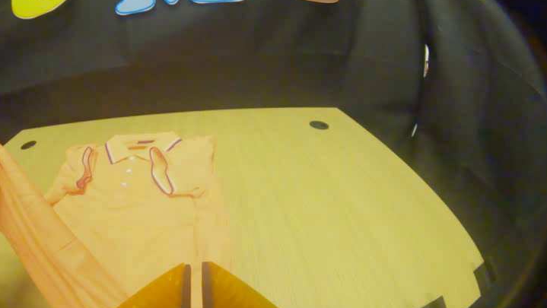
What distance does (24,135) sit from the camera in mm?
471

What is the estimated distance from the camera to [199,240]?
293mm

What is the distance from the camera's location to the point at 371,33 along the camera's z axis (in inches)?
24.56

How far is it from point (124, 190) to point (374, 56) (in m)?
0.788

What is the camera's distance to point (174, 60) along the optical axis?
1.885ft

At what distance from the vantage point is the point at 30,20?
1.084 feet

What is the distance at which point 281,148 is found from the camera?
1.759 feet

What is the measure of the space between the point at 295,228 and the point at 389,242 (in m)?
0.162

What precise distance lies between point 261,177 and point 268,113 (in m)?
0.325

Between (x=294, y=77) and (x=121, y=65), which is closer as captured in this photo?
(x=121, y=65)

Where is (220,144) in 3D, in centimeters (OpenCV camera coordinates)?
(-11.7, -2.5, 52.8)

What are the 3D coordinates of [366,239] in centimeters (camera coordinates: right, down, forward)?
(15.1, 14.0, 33.1)

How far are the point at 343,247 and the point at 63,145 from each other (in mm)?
676

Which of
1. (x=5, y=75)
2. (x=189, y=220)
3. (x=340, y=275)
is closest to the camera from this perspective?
(x=340, y=275)

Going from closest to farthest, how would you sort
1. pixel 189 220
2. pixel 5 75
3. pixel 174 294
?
pixel 174 294, pixel 189 220, pixel 5 75

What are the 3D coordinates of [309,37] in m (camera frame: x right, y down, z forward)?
(0.130, -0.374, 0.628)

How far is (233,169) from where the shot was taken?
1.483ft

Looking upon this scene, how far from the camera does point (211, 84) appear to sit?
64.6 centimetres

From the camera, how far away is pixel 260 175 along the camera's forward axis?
0.444m

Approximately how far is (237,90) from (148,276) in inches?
23.25

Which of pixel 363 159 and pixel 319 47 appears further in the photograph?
pixel 319 47

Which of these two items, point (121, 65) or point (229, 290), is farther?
point (121, 65)

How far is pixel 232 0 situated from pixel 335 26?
0.306 metres
